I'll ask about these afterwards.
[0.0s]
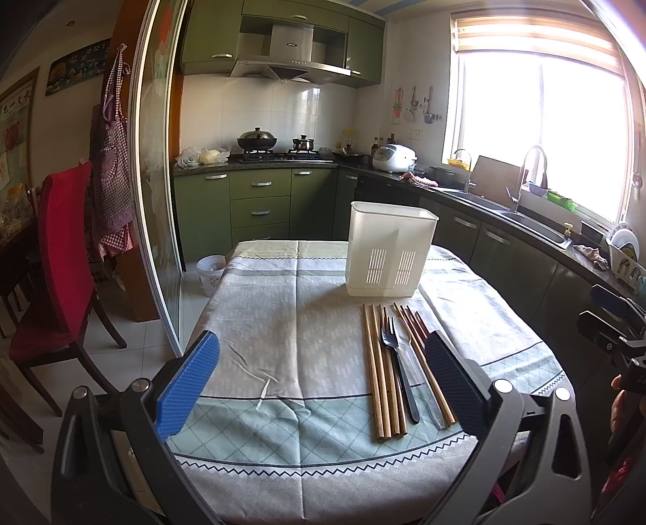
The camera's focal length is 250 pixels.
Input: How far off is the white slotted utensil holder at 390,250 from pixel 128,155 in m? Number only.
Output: 0.815
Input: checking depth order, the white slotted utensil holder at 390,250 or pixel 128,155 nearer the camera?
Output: white slotted utensil holder at 390,250
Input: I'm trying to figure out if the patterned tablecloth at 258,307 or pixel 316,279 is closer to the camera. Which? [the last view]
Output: patterned tablecloth at 258,307
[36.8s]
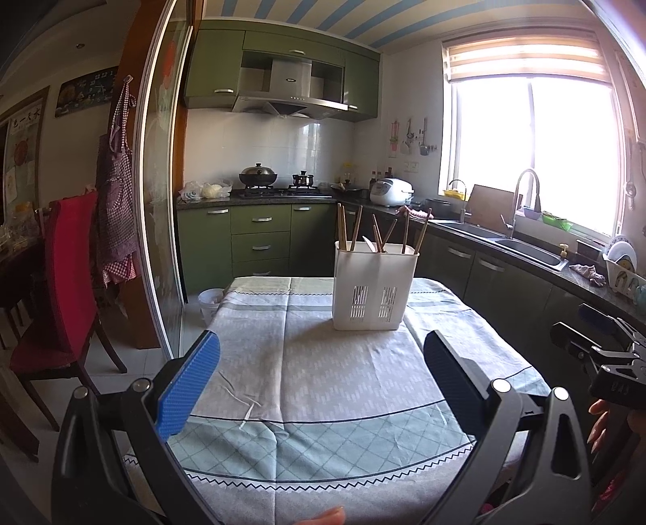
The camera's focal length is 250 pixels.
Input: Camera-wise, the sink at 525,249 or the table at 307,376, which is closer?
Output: table
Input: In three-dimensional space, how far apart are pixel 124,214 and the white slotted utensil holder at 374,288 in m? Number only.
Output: 1.079
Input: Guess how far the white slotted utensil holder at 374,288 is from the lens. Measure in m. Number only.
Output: 0.416
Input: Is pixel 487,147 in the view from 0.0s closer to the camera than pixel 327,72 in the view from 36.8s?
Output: Yep
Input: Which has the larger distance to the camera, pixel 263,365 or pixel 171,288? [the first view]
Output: pixel 171,288
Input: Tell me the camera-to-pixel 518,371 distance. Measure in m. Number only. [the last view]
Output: 0.313
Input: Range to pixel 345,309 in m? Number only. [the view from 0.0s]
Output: 0.400
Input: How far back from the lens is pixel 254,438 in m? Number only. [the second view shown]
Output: 0.224
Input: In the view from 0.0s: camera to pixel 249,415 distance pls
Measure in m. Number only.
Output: 0.218
